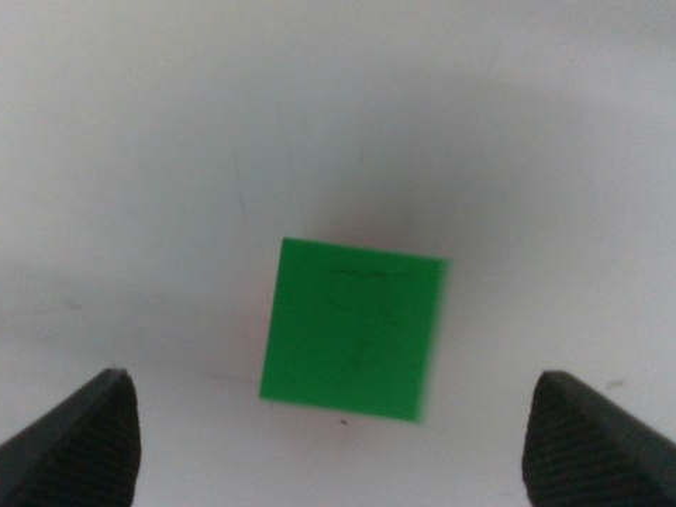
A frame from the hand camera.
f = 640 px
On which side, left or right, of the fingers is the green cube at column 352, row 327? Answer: right
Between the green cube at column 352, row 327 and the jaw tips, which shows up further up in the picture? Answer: the green cube at column 352, row 327
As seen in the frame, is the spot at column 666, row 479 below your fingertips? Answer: yes
